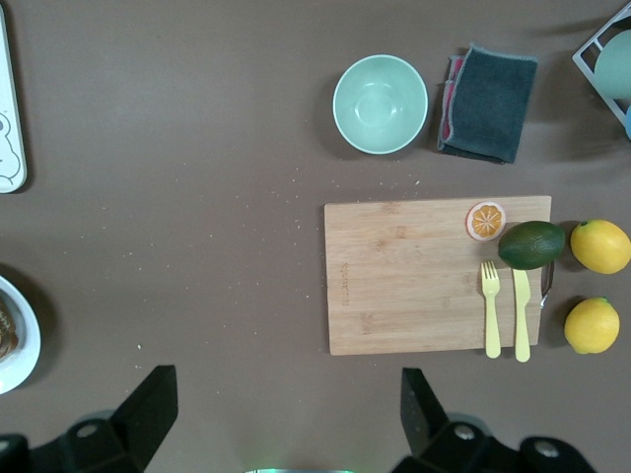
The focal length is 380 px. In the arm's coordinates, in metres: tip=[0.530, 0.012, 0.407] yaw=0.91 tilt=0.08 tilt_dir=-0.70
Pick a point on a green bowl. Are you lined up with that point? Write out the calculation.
Green bowl: at (380, 98)
Spot straight below the gripper: (308, 224)
Error right in the picture ≈ 0.100 m
Error up in the picture ≈ 0.175 m
Picture right, in the arm's axes = (cos(yaw), sin(yaw)) = (cos(0.91), sin(0.91)) = (0.614, 0.790)
Picture up, in the arm's axes = (-sin(yaw), cos(yaw)) = (-0.790, 0.614)
Move = error right × picture right + error up × picture up = 0.100 × (0.614, 0.790) + 0.175 × (-0.790, 0.614) = (-0.077, 0.186) m
New position = tip + move = (0.530, 0.012) + (-0.077, 0.186) = (0.453, 0.198) m
Length of the move = √((-0.077)² + 0.186²) = 0.201 m
Lined up (within 0.02 m)? 0.201 ≥ 0.02, so no
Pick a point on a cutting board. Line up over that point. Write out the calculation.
Cutting board: at (404, 285)
Spot straight below the gripper: (308, 224)
Error right in the picture ≈ 0.143 m
Error up in the picture ≈ -0.093 m
Picture right, in the arm's axes = (cos(yaw), sin(yaw)) = (cos(0.91), sin(0.91)) = (0.614, 0.790)
Picture up, in the arm's axes = (-sin(yaw), cos(yaw)) = (-0.790, 0.614)
Move = error right × picture right + error up × picture up = 0.143 × (0.614, 0.790) + (-0.093) × (-0.790, 0.614) = (0.161, 0.056) m
New position = tip + move = (0.530, 0.012) + (0.161, 0.056) = (0.691, 0.068) m
Length of the move = √(0.161² + 0.056²) = 0.170 m
Lined up before moving (within 0.02 m)? 0.170 ≥ 0.02, so no
